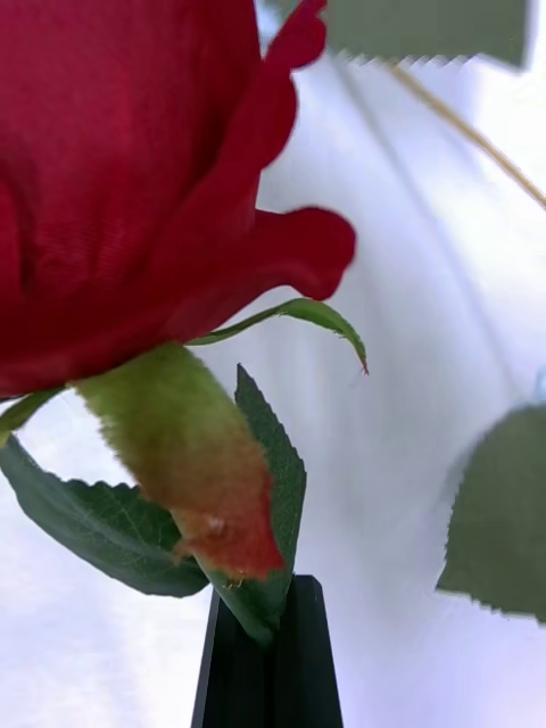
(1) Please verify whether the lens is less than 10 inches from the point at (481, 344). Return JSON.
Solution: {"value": true}
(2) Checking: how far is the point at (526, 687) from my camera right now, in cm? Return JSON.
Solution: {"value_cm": 23.7}
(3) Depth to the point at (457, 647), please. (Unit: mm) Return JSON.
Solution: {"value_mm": 221}
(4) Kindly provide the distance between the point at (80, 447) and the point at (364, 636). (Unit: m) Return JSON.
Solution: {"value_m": 0.156}
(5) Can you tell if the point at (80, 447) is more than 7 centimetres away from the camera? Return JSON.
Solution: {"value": true}
